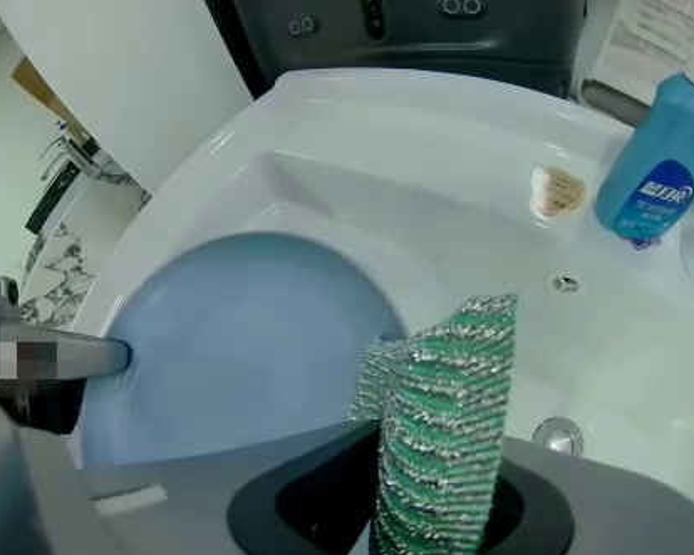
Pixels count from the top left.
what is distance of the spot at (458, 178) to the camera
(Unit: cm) about 15.0 cm
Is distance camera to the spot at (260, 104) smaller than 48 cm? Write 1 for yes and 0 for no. 1
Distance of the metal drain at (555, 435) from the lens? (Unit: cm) about 16.7 cm
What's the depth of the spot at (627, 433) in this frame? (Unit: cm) about 12.8 cm
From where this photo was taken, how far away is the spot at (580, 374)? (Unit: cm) about 15.8 cm
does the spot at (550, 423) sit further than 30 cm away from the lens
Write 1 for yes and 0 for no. 0
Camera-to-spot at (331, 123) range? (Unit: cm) about 21.9 cm
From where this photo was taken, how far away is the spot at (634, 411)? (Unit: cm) about 12.8 cm
